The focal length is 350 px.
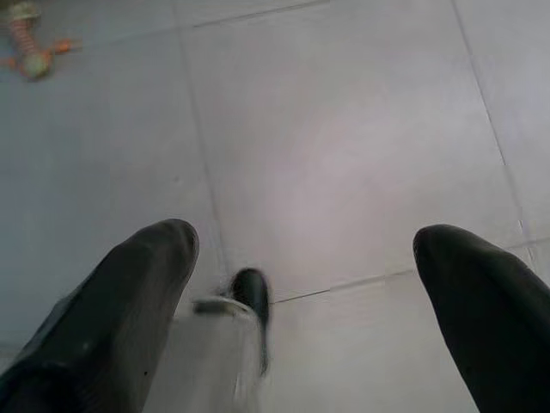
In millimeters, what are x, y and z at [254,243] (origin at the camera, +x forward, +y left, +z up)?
(627, 37, -73)

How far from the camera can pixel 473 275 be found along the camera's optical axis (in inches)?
2.93

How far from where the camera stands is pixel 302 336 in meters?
0.60

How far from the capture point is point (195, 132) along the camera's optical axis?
0.66 m

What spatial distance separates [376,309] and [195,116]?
0.48 metres

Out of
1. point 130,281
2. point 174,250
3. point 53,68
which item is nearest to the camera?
point 130,281

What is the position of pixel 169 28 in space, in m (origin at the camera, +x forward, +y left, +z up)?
(0.690, 0.210, 0.345)

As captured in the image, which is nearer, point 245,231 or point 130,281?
point 130,281

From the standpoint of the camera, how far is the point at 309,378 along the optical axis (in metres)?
0.59

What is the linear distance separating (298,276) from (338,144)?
25.2 cm

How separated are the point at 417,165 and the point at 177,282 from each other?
2.077 feet

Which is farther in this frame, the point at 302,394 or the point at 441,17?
the point at 441,17

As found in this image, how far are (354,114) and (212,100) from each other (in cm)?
27.1

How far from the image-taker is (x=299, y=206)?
24.94 inches

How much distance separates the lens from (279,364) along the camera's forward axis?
59.8 centimetres

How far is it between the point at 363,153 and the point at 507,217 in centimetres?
28.8

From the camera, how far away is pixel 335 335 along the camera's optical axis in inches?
23.74

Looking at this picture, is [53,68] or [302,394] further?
[53,68]

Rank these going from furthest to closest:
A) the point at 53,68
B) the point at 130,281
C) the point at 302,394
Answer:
1. the point at 53,68
2. the point at 302,394
3. the point at 130,281

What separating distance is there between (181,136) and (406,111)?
1.407 feet

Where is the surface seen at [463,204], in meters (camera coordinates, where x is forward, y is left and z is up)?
(0.639, -0.347, -0.003)

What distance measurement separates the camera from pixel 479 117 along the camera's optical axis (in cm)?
65.7

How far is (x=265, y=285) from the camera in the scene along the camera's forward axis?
610mm
